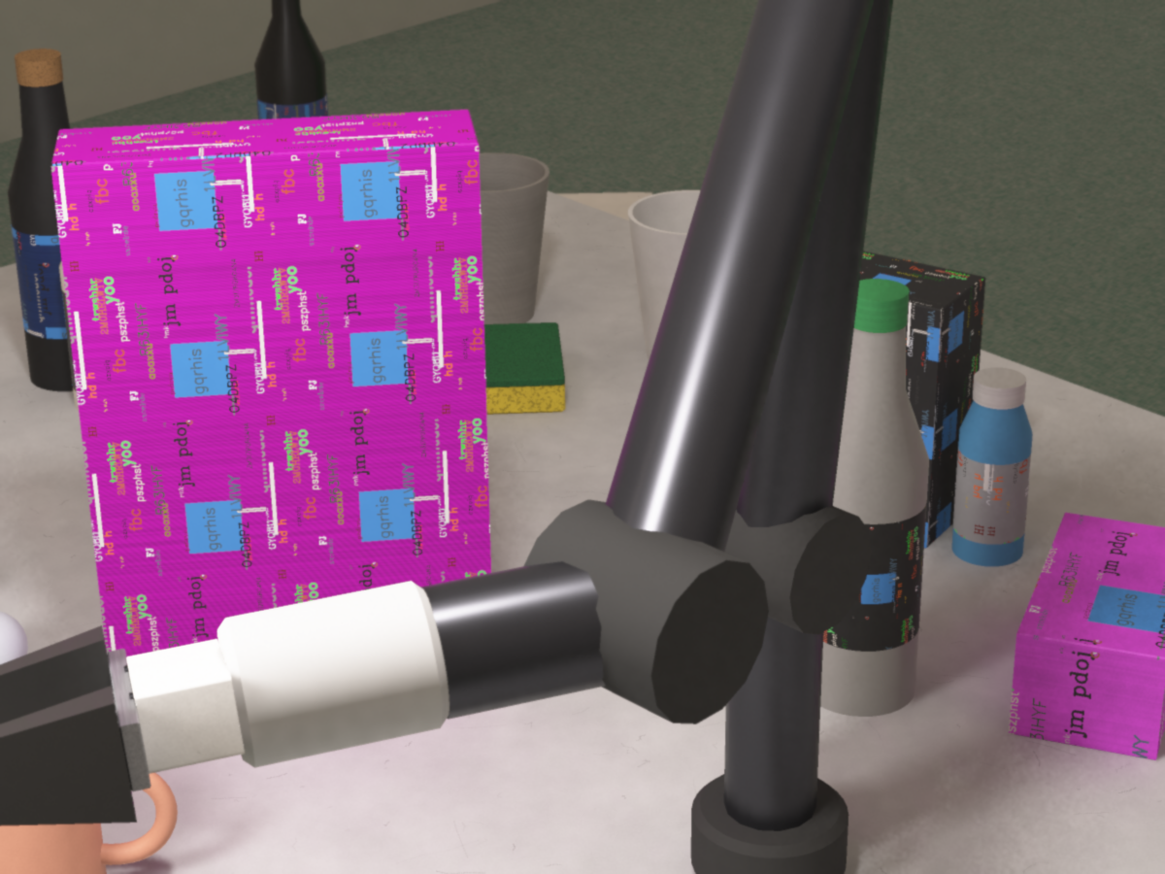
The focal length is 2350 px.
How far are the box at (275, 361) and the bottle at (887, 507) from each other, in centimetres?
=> Roughly 31.7 cm.
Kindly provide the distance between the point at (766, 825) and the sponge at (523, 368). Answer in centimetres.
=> The distance is about 56.4 cm.
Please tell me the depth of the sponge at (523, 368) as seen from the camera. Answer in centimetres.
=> The depth is 159.0 cm.
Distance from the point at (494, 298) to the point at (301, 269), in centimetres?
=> ~56.0 cm
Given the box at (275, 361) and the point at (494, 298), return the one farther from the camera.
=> The point at (494, 298), it's more distant.
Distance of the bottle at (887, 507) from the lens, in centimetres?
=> About 119.0 cm from the camera.
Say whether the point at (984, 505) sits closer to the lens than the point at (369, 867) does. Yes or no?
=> no
